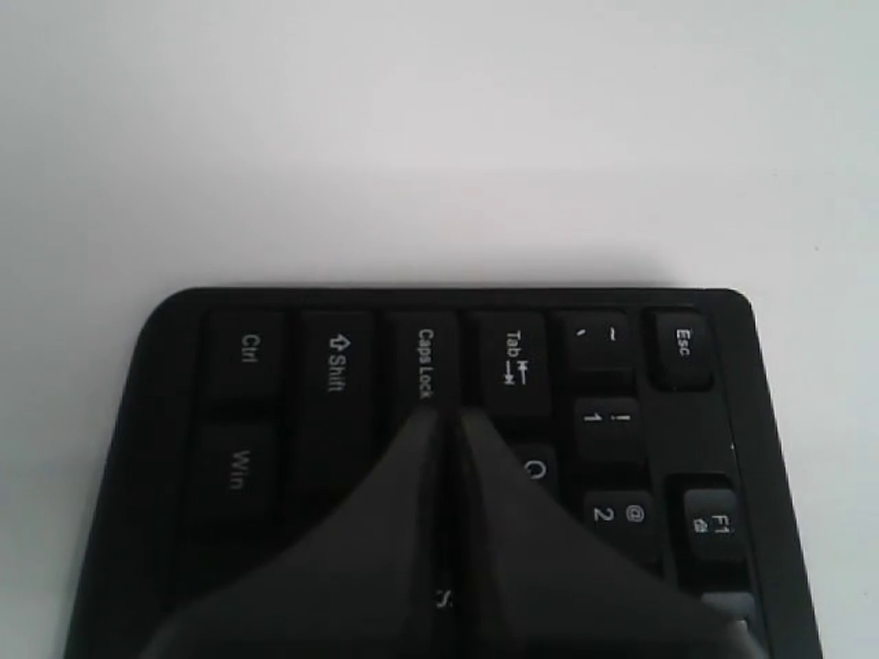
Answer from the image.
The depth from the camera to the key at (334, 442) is 14 centimeters.
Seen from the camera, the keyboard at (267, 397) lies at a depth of 14 centimeters.
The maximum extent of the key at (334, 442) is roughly 4 centimeters.
